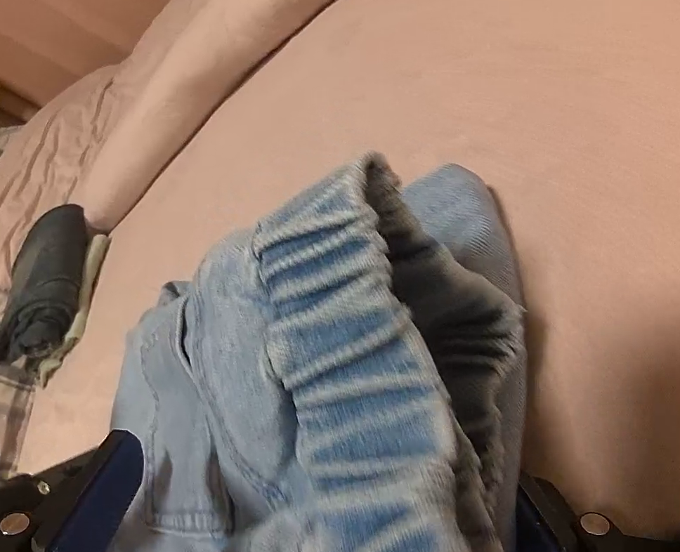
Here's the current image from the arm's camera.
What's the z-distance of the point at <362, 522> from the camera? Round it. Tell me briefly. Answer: Looks like 2 inches.
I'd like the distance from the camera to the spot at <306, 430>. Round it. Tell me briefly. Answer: 3 inches, roughly.
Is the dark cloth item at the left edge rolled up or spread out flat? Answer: It is rolled up into a bundle.
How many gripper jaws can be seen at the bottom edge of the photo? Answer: Two jaws
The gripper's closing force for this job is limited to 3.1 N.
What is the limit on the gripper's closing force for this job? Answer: The closing force is limited to 3.1 N.
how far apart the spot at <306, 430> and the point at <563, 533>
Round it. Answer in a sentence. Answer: I get 2 inches.
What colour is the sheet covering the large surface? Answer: Pinkish peach
